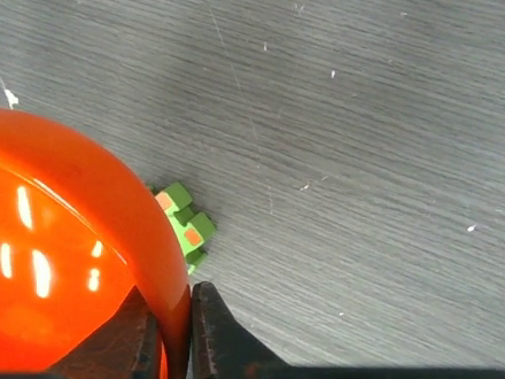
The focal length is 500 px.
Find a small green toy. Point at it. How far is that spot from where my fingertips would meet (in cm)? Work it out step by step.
Where the fingertips would meet: at (176, 292), depth ≈ 14.9 cm
Small green toy: at (194, 227), depth ≈ 26.8 cm
Ahead = object depth - fingertip depth = 26.8 - 14.9 = 11.9 cm
Right of the fingertips ≈ 0.7 cm
Down from the fingertips ≈ -2.0 cm
Straight-line distance = √(ahead² + right² + down²) = √(11.9² + 0.7² + (-2.0)²) = 12.1 cm
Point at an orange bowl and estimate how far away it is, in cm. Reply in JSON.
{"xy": [1, 227], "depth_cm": 15.2}
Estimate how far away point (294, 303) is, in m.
0.28
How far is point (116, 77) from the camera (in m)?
0.28
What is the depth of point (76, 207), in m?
0.09
